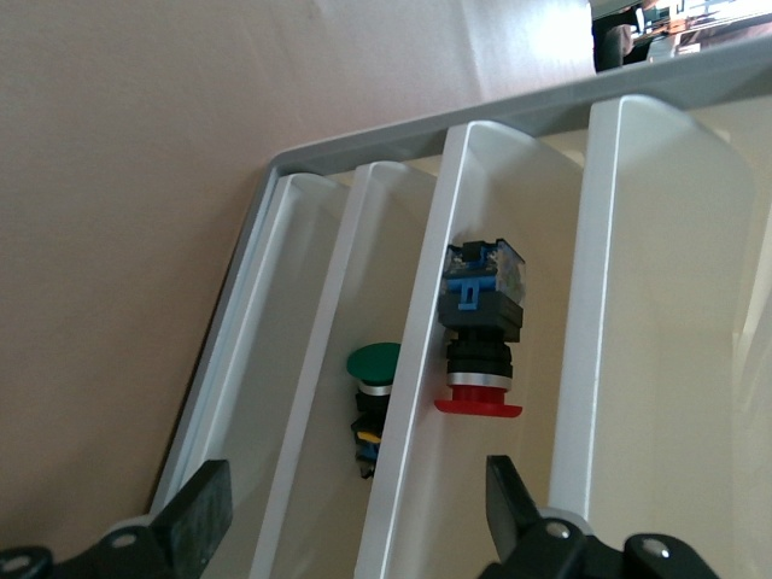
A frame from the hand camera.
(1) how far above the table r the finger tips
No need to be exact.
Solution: The drop is 15 cm.
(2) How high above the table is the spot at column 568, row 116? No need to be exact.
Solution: It's 20 cm up.
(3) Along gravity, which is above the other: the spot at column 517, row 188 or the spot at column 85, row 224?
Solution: The spot at column 517, row 188 is higher.
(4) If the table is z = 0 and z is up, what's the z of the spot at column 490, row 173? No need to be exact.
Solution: It's 16 cm up.
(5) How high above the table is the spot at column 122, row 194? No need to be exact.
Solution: It's 0 cm up.
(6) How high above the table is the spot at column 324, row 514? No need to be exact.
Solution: It's 9 cm up.
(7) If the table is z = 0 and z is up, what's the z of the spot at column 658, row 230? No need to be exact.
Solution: Its height is 23 cm.
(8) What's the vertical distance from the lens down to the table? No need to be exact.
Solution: The camera is at 25 cm.
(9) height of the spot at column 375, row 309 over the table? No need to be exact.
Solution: It's 9 cm up.
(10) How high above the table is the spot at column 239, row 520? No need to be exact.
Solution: It's 3 cm up.
